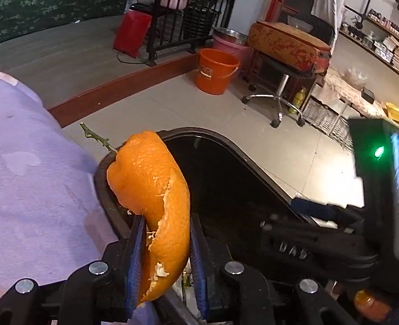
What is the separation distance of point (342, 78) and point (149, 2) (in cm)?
158.3

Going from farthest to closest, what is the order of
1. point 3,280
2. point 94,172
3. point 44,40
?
point 44,40
point 94,172
point 3,280

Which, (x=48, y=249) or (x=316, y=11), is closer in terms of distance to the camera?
(x=48, y=249)

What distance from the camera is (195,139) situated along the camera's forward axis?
35.5cm

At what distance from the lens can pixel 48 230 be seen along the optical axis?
0.151 m

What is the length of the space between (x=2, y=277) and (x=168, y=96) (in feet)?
4.914

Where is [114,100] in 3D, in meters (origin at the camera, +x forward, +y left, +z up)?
(1.351, 0.489, 0.365)

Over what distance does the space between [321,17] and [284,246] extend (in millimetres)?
1863

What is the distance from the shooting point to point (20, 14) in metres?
1.406

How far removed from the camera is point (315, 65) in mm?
1260

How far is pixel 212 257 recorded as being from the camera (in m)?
0.089

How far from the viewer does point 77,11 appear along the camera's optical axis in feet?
6.187

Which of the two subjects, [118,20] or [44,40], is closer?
[44,40]

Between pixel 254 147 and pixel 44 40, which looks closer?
pixel 254 147

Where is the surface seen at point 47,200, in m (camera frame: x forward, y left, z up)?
(0.166, 0.119, -0.031)

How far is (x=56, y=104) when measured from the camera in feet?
3.328

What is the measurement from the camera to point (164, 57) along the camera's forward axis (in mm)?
1612

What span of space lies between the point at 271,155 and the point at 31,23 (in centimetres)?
225.2

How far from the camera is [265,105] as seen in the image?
1768 mm

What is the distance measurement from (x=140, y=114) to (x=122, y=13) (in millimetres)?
1857

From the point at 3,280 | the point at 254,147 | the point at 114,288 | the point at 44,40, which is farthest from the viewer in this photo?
the point at 44,40

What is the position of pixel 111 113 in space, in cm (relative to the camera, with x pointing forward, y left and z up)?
(127.3, 48.2, 27.4)

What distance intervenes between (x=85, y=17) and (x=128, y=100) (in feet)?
4.801
